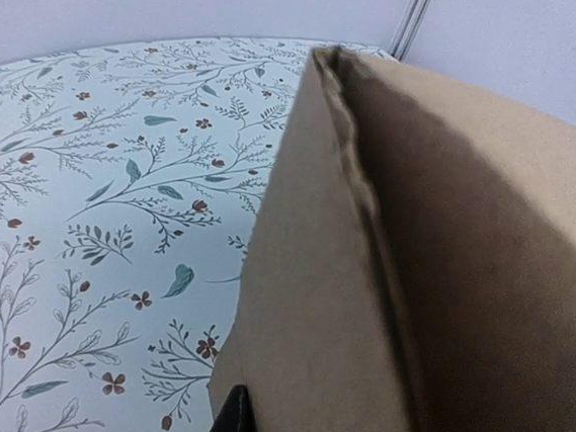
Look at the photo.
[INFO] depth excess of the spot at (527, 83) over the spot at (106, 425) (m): 0.361
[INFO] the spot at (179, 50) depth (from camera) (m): 0.431
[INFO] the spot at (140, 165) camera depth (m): 0.266
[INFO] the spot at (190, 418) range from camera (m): 0.156
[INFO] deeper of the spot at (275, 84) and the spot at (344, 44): spot at (344, 44)
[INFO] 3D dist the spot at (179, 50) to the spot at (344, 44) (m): 0.347
